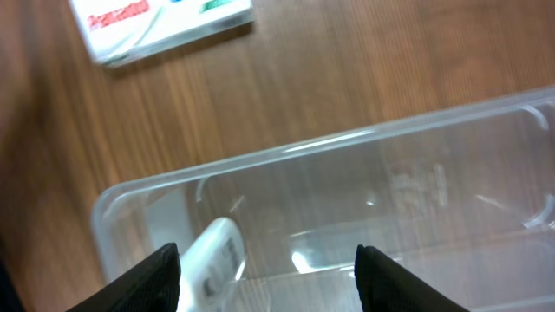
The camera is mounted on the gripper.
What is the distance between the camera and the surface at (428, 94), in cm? Looks like 22.0 cm.
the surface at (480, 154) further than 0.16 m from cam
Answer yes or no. Yes
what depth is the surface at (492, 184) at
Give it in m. Close to 0.227 m.
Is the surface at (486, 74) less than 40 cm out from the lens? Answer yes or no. Yes
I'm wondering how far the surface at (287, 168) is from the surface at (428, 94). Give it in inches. Just about 5.0 in.
